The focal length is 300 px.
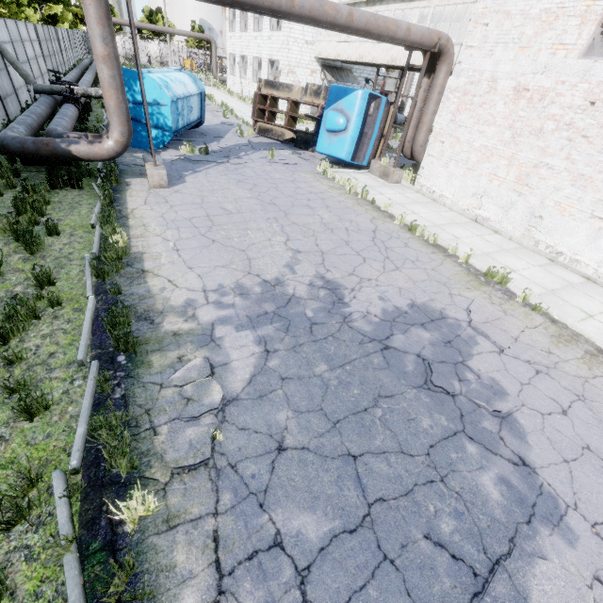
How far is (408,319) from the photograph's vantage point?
19.9 feet

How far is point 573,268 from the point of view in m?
8.77

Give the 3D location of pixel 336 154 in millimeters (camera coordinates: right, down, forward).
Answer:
(1645, -6866, 14039)

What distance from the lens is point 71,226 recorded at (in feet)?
23.9

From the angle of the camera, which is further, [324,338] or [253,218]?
[253,218]

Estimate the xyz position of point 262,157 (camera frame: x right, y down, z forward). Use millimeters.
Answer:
(-1903, -6992, 14672)

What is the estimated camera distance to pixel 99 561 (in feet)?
8.93

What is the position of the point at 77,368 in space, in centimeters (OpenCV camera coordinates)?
(-315, 95, 424)

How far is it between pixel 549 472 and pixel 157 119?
16017 mm

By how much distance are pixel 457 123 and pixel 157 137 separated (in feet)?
40.0

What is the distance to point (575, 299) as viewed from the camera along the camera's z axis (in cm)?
759

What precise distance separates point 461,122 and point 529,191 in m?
3.76

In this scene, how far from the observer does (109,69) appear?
783 cm

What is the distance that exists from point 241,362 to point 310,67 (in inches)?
1188

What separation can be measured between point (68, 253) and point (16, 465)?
4.60 metres

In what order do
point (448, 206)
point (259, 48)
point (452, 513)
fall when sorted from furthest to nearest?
point (259, 48) → point (448, 206) → point (452, 513)

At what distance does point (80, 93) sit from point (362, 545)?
1942 centimetres

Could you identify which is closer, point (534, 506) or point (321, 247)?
point (534, 506)

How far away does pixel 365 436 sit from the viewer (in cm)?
398

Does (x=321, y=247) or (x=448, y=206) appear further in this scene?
(x=448, y=206)

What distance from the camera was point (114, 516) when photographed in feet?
9.79

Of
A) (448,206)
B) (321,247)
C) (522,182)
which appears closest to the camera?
(321,247)

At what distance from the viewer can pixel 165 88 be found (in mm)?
12344
